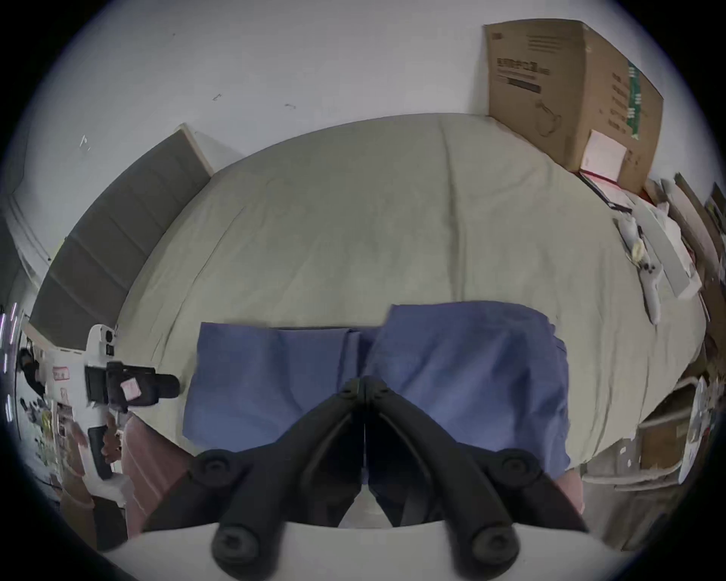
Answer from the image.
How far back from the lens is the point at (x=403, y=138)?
approx. 53.3 cm
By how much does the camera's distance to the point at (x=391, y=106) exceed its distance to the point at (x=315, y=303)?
approx. 46.4 cm
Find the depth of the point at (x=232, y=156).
approx. 88.2 cm
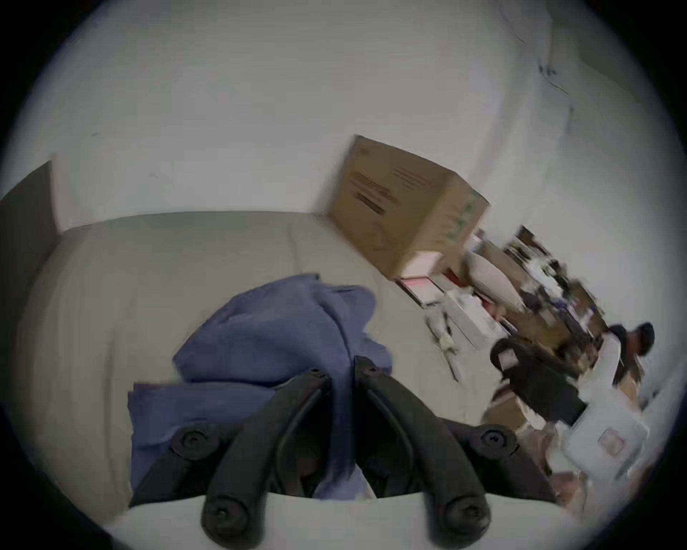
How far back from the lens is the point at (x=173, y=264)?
approx. 46.2 cm
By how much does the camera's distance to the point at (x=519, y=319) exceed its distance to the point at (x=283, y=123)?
approx. 33.6 cm
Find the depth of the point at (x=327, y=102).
approx. 70.8 cm
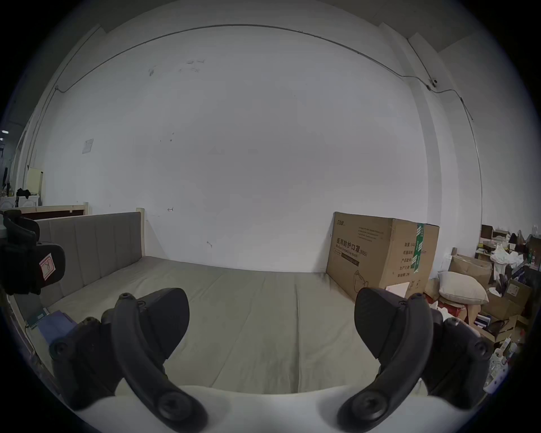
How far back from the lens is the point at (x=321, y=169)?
approx. 114.1 cm
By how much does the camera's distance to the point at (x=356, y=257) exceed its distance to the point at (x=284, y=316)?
approx. 22.7 cm
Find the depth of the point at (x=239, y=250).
approx. 113.0 cm
